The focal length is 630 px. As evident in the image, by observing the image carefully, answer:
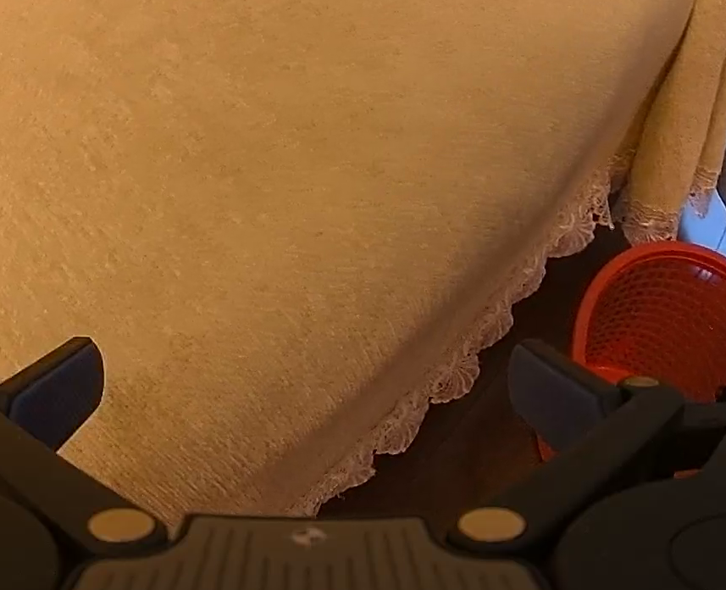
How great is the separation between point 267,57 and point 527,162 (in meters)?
0.110

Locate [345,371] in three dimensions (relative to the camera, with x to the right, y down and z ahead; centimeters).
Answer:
(-0.6, 2.5, 20.7)

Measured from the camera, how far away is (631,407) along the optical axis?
0.093 meters

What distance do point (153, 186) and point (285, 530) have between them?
0.545 ft

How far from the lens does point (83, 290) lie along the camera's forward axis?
7.42 inches

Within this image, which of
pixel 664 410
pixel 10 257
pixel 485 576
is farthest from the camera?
pixel 10 257

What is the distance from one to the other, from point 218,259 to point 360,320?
49mm

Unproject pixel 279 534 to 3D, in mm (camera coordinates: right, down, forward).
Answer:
(-9, 26, 66)

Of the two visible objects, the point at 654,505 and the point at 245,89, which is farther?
the point at 245,89

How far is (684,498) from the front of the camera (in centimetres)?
6.7

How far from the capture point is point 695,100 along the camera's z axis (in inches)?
14.14

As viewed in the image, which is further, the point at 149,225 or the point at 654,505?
the point at 149,225

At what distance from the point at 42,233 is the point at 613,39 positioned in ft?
0.852

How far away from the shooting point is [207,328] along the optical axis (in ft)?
0.623

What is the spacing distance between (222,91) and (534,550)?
0.204m

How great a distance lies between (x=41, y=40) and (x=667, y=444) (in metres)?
0.267

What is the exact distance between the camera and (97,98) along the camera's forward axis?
0.220 meters

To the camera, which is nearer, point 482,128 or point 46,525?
point 46,525

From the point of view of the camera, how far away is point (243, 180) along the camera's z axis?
0.211m

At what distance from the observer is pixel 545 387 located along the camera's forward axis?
0.125 metres

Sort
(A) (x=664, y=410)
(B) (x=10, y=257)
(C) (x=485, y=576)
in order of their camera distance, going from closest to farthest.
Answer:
(C) (x=485, y=576) → (A) (x=664, y=410) → (B) (x=10, y=257)

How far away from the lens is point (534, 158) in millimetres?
244

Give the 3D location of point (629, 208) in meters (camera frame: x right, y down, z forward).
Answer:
(0.201, -0.060, 0.449)
